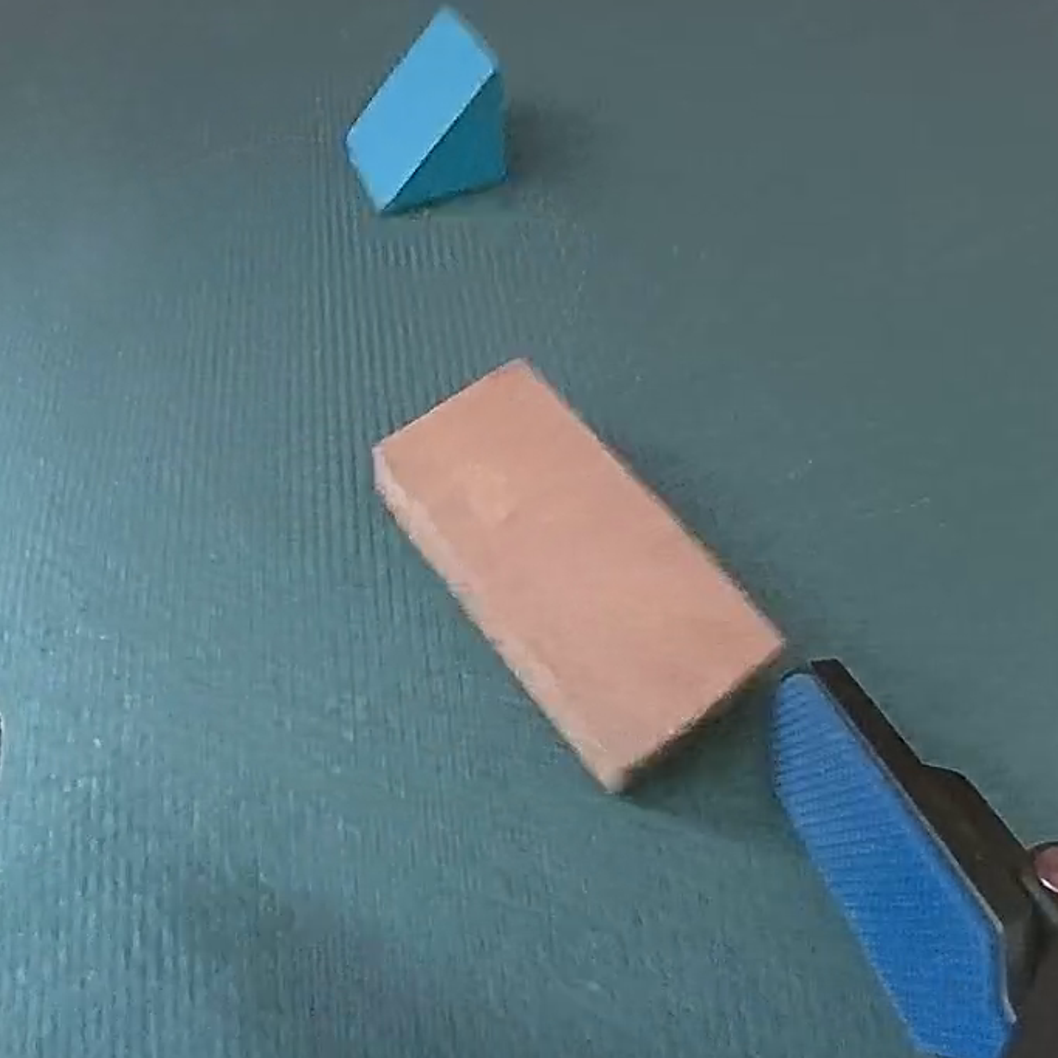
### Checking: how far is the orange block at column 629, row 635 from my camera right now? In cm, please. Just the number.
11

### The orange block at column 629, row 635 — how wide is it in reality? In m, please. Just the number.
0.03

